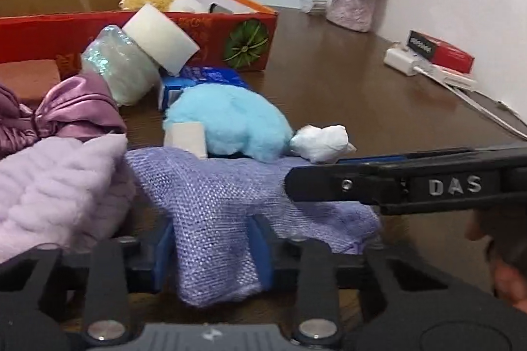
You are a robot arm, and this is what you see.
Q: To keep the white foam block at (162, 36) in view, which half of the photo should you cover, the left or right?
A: Right.
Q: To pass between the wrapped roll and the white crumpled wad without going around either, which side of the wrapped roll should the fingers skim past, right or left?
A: Right.
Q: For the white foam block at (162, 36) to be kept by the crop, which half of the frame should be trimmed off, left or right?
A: Right.
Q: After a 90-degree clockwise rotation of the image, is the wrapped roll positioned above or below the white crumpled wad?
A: Above.
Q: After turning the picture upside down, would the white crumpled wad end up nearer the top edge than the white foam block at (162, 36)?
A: Yes.
